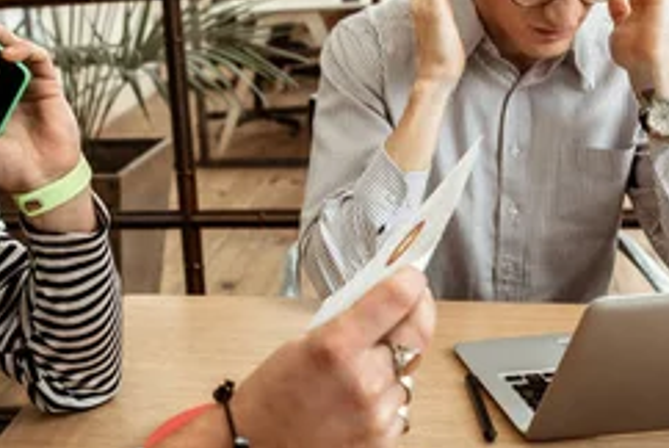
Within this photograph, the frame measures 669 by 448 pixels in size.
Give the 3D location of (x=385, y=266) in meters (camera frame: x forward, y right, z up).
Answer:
(0.76, 0.03, -0.03)

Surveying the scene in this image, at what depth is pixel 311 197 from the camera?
162 centimetres

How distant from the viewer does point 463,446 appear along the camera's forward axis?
1.06m

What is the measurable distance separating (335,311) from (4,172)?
1.99 ft

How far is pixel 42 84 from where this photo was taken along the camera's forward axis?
4.21ft

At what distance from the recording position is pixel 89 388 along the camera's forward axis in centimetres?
115

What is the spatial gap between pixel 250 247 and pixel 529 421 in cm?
173

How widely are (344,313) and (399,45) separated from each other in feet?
3.27

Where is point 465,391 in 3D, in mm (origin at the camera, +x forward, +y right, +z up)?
(1172, 129, -168)

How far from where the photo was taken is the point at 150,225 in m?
2.35

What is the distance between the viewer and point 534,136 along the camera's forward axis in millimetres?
1682

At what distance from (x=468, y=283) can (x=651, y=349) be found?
2.45ft

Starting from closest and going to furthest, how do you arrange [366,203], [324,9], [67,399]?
[67,399] → [366,203] → [324,9]

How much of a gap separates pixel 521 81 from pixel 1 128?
79 centimetres

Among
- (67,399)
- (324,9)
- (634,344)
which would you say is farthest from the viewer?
(324,9)

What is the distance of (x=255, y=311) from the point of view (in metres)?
1.39

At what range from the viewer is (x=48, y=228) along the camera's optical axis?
1.23 m

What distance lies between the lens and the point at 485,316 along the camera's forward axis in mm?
1359

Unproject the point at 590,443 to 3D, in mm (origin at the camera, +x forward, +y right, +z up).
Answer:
(1069, 228, -198)

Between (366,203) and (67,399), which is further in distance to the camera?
(366,203)

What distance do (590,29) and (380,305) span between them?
1.07 m

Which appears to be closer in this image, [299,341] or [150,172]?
[299,341]

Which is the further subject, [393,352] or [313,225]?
[313,225]
